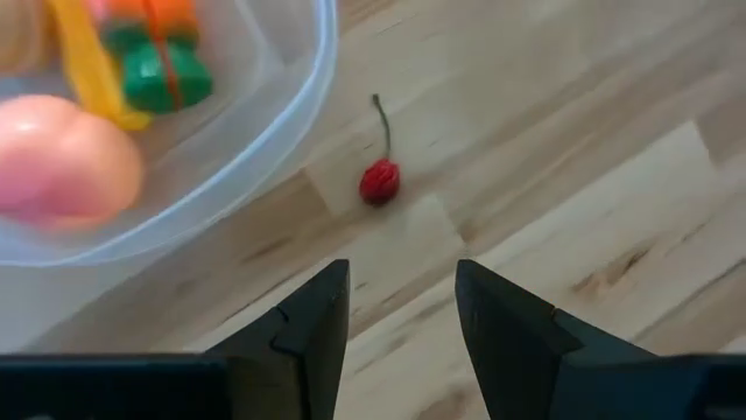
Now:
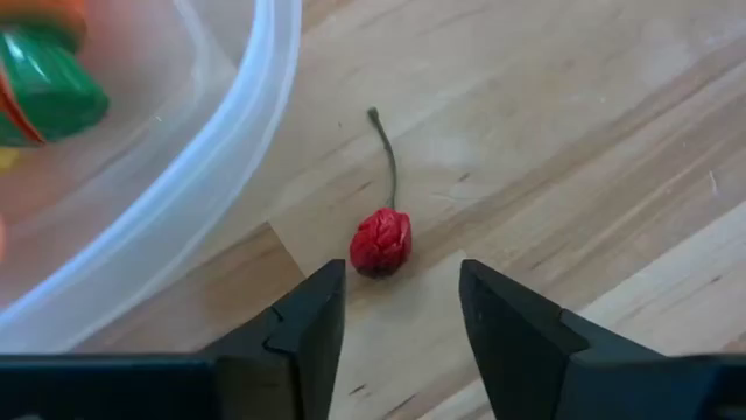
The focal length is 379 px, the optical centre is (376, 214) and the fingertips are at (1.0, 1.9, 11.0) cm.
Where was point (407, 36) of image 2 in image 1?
[402, 44]
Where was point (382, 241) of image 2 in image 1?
[381, 183]
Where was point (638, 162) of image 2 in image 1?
[556, 133]
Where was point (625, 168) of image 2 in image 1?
[547, 137]
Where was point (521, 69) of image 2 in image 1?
[478, 67]
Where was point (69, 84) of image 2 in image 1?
[200, 74]
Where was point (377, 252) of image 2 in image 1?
[377, 191]
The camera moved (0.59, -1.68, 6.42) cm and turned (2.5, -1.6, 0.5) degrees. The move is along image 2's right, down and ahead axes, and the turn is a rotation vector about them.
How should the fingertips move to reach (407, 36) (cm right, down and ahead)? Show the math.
Same point in image 1: (402, 44)
Lens distortion: small
Corrected for the turn = (402, 44) rotated by (-2.5, 1.6, -0.5) degrees = (411, 63)
Shift in y = 63 - 36 = 27 px
Pixels from centre = 63 - 214 = -151 px
Depth = (focal length * move down - pixels from centre * move ahead) / shift = (379 * (-1.68) - (-151) * 6.42) / 27 = (-636.72 - (-969.42)) / 27 = 332.7 / 27 = 12.3 cm
Right of the camera = (x - centre x) * depth / focal length = (407 - 376) * 12.3 / 379 = 1.0 cm
Down from the camera = (y - centre y) * depth / focal length = (36 - 214) * 12.3 / 379 = -5.8 cm
Offset = (right, down, depth) - fingertips = (1.0, -5.8, 12.3) - (1.0, 1.9, 11.0) = (0.0, -7.7, 1.3) cm
Is that point where the fingertips would close? no
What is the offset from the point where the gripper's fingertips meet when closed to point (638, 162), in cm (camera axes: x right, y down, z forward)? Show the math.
Same point in image 1: (556, 133)
Lens distortion: small
Corrected for the turn = (556, 133) rotated by (-2.5, 1.6, -0.5) degrees = (567, 148)
Shift in x = 567 - 638 = -71 px
Pixels from centre = 567 - 376 = 191 px
Depth = (focal length * move right - pixels from centre * move ahead) / shift = (379 * 0.59 - 191 * 6.42) / (-71) = (223.61 - 1226.22) / (-71) = -1002.61 / (-71) = 14.1 cm
Right of the camera = (x - centre x) * depth / focal length = (638 - 376) * 14.1 / 379 = 9.7 cm
Down from the camera = (y - centre y) * depth / focal length = (162 - 214) * 14.1 / 379 = -1.9 cm
Offset = (right, down, depth) - fingertips = (9.7, -1.9, 14.1) - (1.0, 1.9, 11.0) = (8.7, -3.8, 3.1) cm
Is that point where the fingertips would close? no
